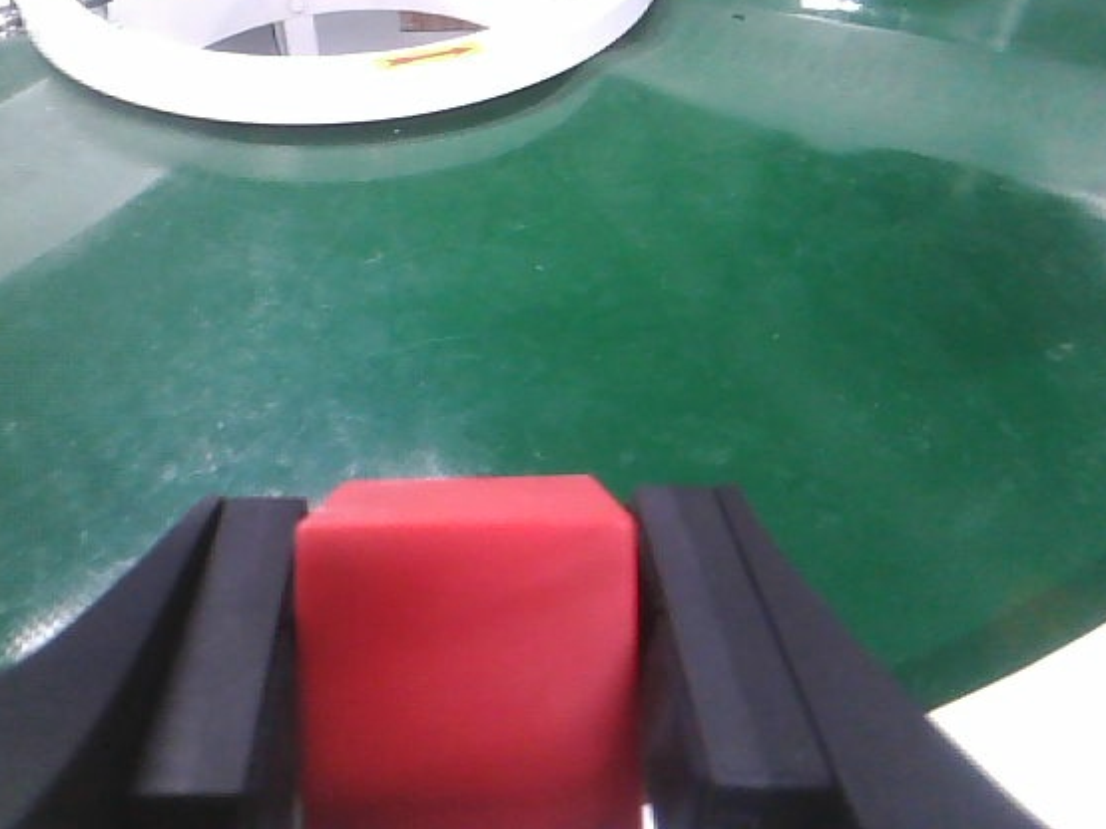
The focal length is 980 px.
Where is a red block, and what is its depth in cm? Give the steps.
Location: (467, 606)
Edges: (299, 659), (633, 652)
Size in the image = √((633 − 299)² + (659 − 652)²) = 334 px
Real size ≈ 3.4 cm
Distance from the camera = focal length × real size ÷ size in the image = 980 × 3.4 ÷ 334 = 10.0 cm
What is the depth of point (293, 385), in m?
0.512
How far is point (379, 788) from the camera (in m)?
0.101
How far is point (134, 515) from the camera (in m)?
0.453
